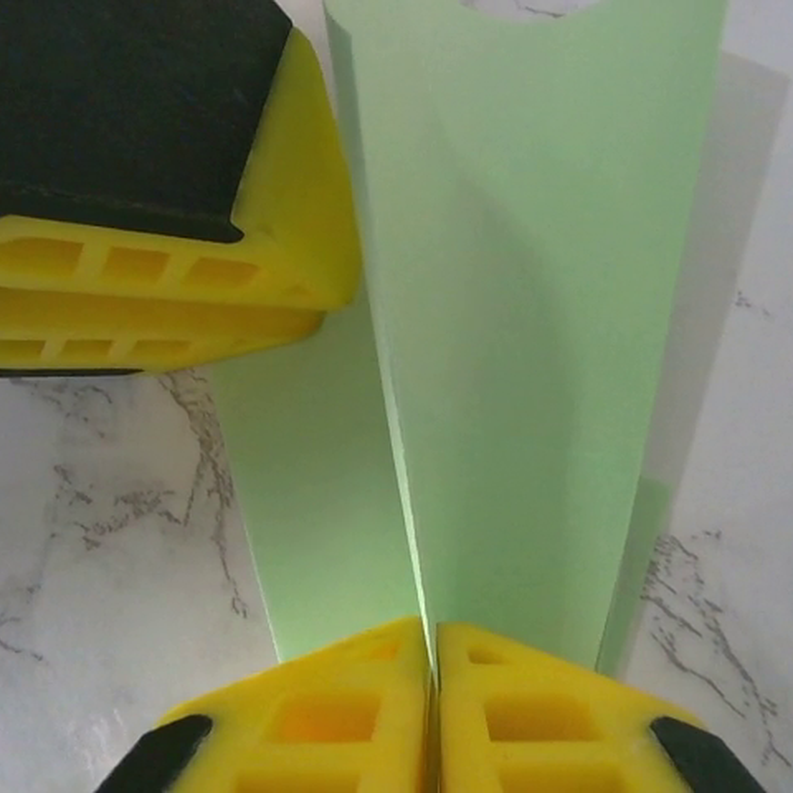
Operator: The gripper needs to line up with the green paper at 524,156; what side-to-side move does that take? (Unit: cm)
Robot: Roughly 1.8 cm right.
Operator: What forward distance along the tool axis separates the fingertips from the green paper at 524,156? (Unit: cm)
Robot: 7.0 cm ahead.
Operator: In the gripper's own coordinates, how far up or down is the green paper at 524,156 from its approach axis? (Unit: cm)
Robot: Offset is 6.2 cm up.
